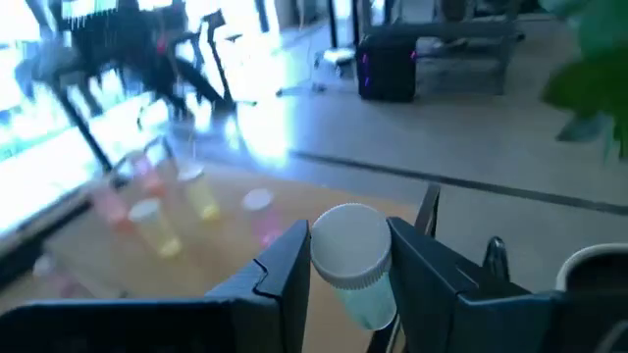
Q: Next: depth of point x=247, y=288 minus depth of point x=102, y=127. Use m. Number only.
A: -3.0
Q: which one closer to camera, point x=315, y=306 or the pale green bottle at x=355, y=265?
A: pale green bottle at x=355, y=265
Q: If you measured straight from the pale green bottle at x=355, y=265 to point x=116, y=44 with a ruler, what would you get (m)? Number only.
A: 2.4
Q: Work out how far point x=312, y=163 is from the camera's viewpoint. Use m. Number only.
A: 2.2
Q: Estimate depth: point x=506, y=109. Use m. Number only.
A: 2.5
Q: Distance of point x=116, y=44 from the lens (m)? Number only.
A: 1.9
